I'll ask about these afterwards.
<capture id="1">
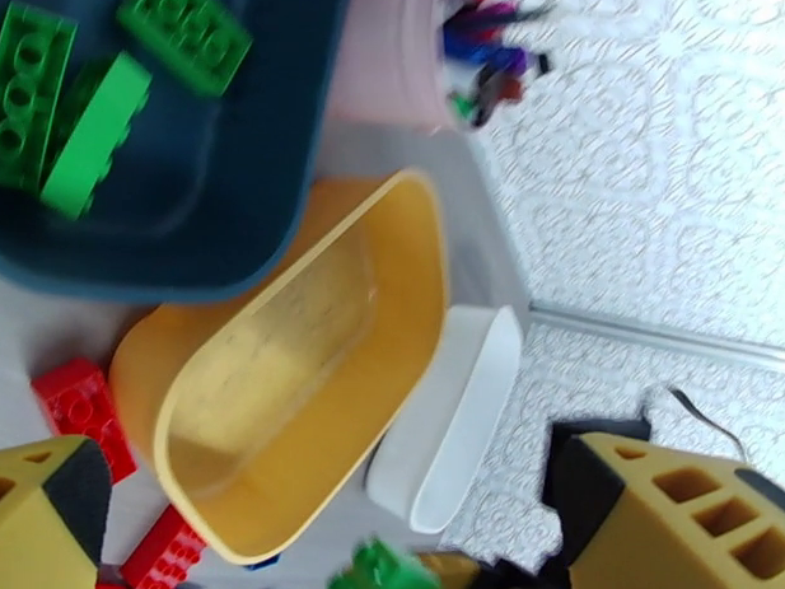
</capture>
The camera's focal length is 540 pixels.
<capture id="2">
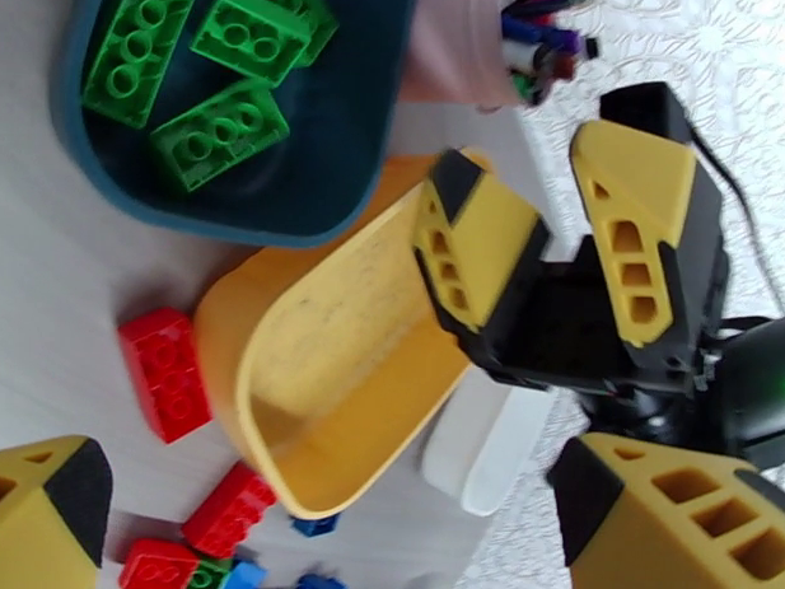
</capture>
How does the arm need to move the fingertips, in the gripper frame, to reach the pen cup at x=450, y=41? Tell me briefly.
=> 6.9 cm to the right, 4.8 cm up and 21.8 cm forward, gripper frame.
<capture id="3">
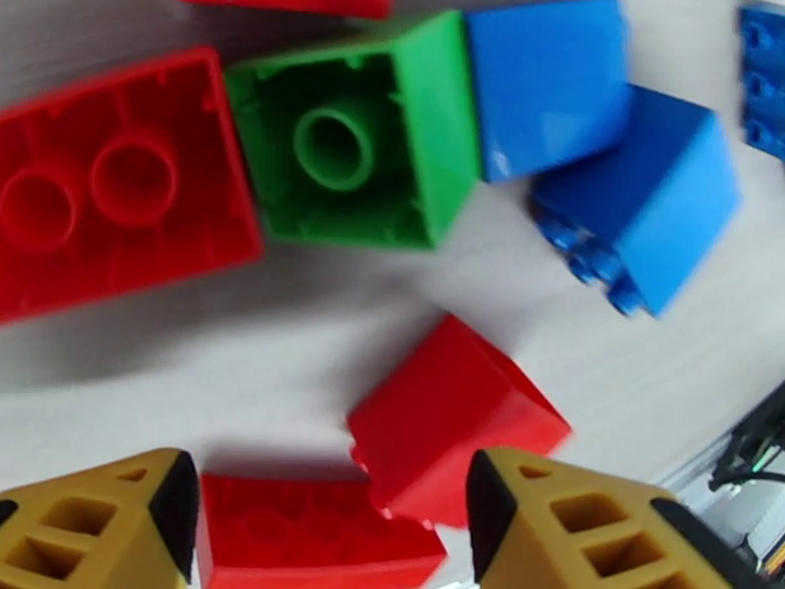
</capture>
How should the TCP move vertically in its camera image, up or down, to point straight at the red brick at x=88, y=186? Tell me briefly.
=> Looks like up.
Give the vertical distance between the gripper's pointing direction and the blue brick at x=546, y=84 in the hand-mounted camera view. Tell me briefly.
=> You need 6.6 cm up.
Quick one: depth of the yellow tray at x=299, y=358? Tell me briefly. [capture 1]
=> Estimated at 36.3 cm.
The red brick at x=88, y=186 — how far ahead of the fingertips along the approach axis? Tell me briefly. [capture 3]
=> Around 0.9 cm forward.
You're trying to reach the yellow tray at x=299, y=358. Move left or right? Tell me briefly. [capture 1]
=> From what I can see, left.
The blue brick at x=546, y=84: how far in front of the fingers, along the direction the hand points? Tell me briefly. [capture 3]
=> 3.3 cm or so.
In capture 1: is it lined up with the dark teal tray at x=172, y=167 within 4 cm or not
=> No.
